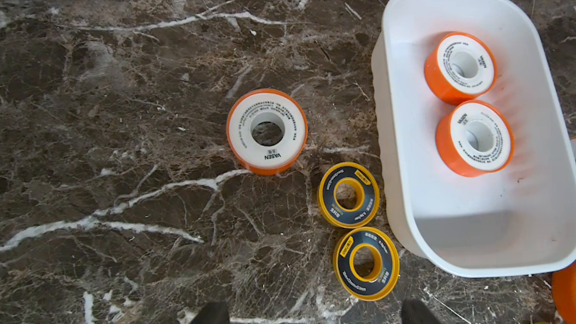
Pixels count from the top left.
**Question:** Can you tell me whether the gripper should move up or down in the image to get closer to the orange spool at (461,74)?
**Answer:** up

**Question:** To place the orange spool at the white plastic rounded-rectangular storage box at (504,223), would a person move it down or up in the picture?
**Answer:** down

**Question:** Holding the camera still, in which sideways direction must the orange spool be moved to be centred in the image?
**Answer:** left

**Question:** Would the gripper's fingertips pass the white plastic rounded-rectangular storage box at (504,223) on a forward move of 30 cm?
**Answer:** yes

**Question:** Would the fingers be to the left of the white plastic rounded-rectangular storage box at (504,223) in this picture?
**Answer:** yes

